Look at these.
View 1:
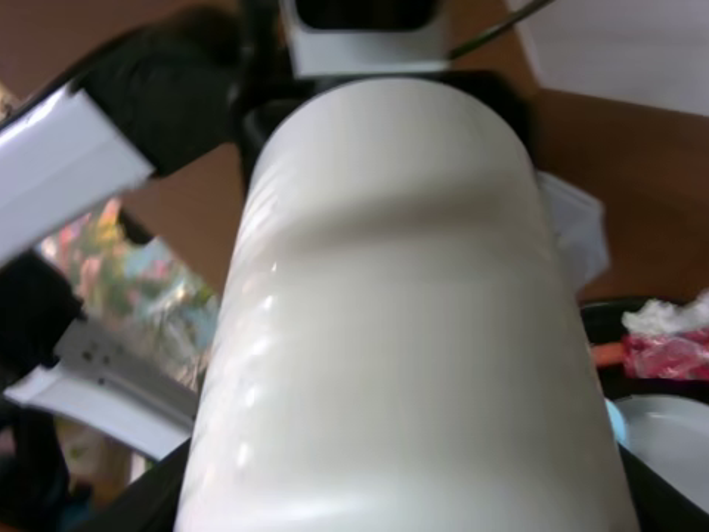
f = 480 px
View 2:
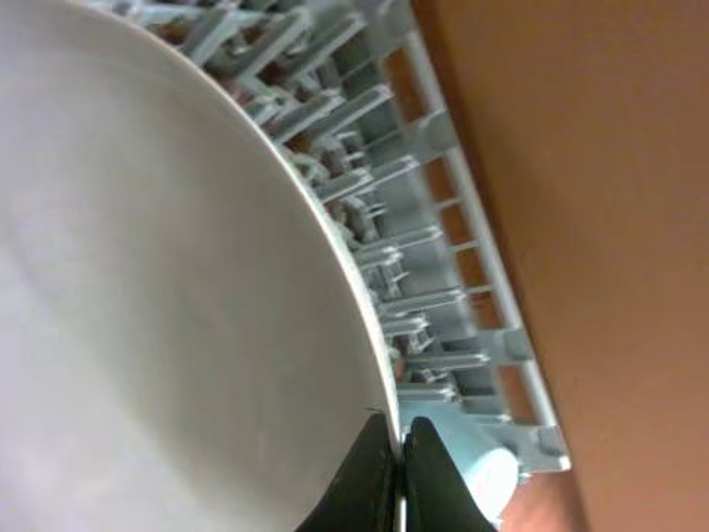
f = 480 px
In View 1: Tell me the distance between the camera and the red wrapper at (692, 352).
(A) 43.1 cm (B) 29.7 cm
(A)
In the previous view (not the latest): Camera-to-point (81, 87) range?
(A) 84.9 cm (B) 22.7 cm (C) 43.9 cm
(B)
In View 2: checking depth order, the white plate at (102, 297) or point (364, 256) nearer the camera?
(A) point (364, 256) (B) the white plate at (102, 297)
(B)
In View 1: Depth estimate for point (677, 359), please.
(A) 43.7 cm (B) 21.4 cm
(A)
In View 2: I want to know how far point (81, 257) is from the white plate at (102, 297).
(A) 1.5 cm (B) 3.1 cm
(A)
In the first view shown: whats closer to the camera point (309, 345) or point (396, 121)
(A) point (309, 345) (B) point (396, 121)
(A)
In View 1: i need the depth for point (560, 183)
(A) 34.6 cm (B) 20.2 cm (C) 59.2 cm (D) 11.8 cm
(C)
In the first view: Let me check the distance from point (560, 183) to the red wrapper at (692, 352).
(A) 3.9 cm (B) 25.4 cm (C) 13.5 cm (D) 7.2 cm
(B)
